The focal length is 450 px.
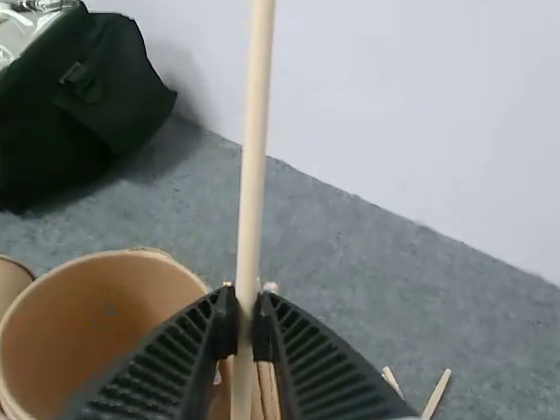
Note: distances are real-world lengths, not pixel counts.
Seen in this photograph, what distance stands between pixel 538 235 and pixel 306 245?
24.6 centimetres

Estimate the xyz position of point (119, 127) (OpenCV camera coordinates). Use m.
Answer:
(-0.205, -0.105, 0.574)

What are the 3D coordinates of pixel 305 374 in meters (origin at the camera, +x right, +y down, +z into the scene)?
(0.005, 0.034, 0.093)

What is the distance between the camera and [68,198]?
0.546 m

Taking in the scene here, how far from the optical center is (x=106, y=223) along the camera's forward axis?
1.692 feet

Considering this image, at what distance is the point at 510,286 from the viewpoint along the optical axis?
475 millimetres

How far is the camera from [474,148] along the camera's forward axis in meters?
0.473

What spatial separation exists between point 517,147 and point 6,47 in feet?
1.917

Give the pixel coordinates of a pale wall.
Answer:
(430,90)

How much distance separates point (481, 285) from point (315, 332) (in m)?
0.421

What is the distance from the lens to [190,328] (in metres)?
0.109

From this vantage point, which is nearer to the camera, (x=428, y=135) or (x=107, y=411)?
(x=107, y=411)

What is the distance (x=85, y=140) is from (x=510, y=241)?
508 mm

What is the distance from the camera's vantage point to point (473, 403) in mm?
377

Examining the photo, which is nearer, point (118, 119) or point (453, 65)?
point (453, 65)

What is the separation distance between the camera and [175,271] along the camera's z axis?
0.640 feet

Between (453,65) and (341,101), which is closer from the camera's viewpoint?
(453,65)

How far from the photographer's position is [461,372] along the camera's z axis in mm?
398
